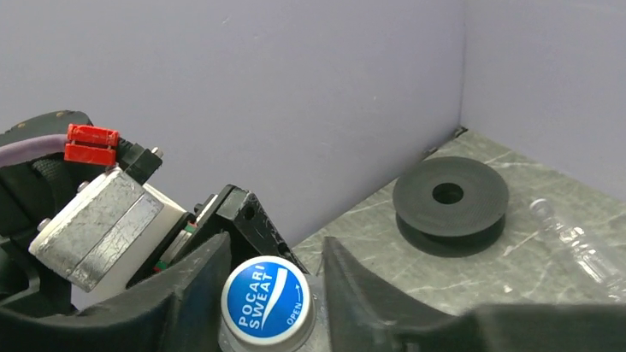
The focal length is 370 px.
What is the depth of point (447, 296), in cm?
62.3
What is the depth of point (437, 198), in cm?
70.1
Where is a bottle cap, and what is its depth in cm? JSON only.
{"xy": [268, 310], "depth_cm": 11.0}
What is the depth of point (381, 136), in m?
0.787
